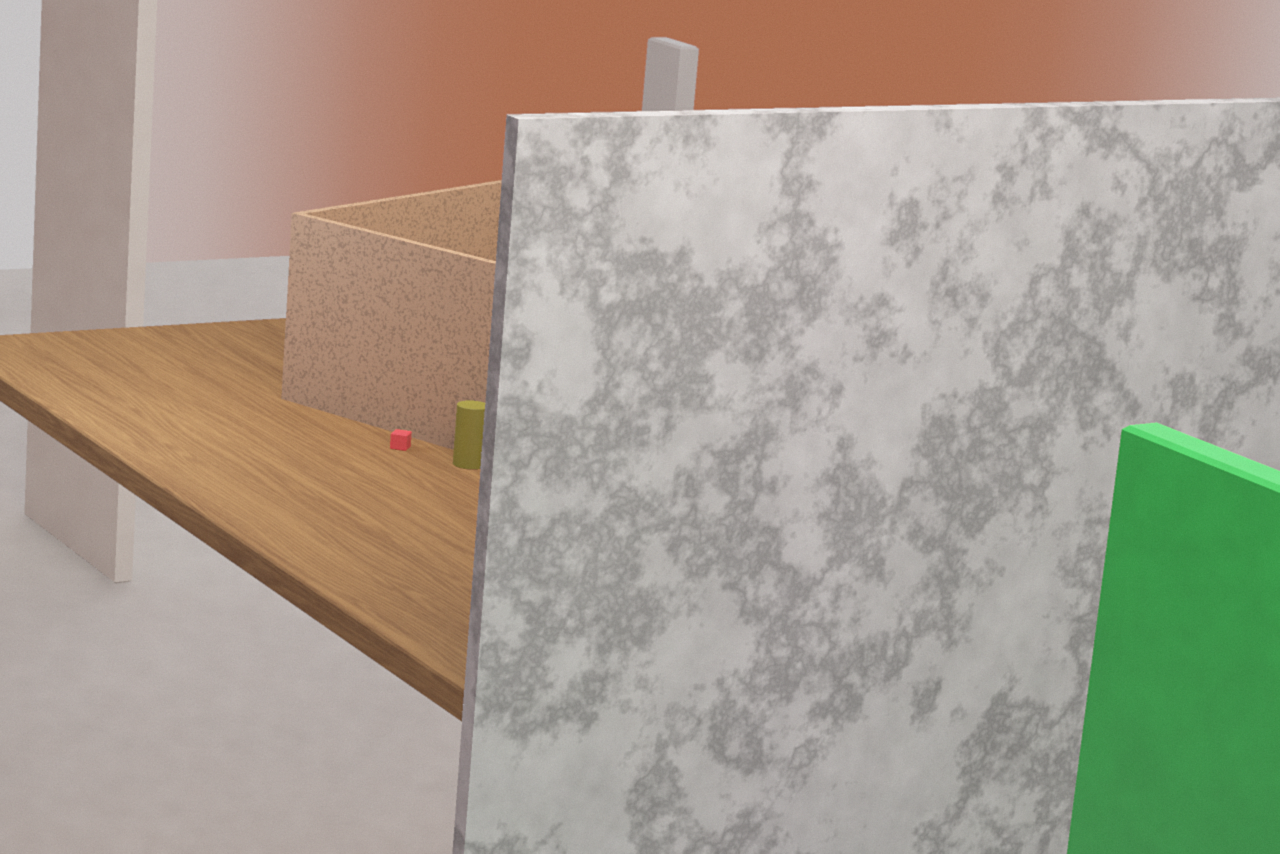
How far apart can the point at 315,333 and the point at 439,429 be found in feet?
0.67

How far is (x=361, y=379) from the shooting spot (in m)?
3.52

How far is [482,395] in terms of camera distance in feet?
11.19

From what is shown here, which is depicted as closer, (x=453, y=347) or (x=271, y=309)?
(x=453, y=347)

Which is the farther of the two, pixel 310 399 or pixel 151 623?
pixel 151 623

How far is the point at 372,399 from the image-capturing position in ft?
11.52

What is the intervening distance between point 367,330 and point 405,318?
0.06 metres

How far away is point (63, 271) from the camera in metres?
5.78

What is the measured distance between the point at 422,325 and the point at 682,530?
782 mm

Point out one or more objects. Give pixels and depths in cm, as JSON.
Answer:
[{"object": "block", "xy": [400, 440], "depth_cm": 342.4}]

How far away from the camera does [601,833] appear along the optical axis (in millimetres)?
2788

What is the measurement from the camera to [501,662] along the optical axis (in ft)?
8.78

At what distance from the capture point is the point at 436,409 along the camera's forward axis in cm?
345.5

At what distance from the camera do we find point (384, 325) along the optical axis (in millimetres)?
3481

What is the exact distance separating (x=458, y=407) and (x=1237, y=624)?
124.0cm

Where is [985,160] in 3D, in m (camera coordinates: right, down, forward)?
(0.314, -0.242, 2.821)

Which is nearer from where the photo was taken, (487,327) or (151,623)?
(487,327)

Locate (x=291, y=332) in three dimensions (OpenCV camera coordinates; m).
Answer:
(-0.401, -0.109, 3.569)
